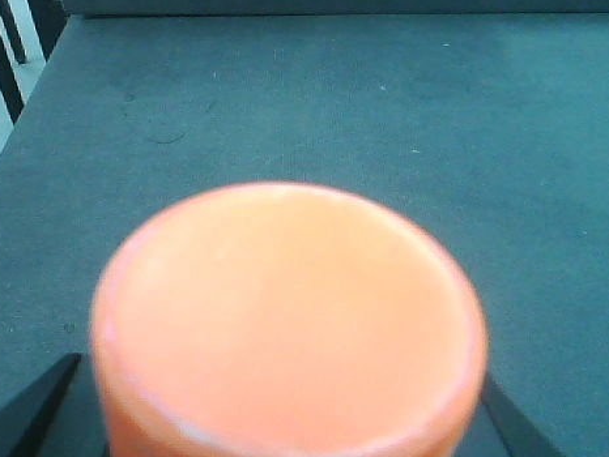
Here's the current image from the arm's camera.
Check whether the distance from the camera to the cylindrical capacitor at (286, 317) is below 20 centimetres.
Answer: Yes.
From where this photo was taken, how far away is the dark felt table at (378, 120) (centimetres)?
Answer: 67.8
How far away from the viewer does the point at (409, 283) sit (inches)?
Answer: 3.4
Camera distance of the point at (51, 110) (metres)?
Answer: 0.693
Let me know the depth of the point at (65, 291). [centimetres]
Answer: 51.7
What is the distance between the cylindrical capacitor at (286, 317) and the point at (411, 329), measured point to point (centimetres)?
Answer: 1.5
